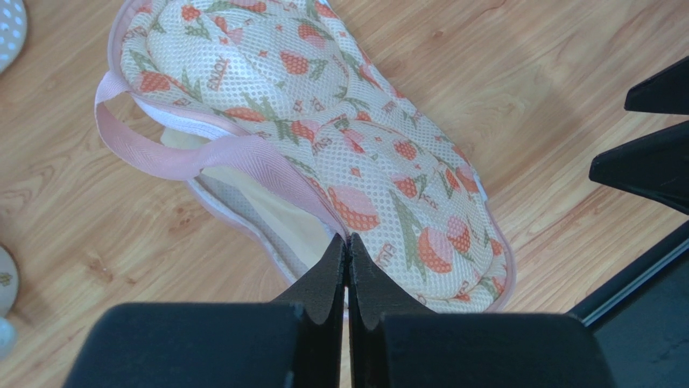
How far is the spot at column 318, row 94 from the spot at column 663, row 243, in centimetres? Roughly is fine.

32 cm

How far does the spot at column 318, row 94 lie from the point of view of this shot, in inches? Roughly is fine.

9 in

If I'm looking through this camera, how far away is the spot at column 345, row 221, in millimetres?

170 mm

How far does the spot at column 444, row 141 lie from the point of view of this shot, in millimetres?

281 mm

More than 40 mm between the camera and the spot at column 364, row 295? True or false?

True

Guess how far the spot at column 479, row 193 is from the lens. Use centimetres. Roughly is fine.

26 cm

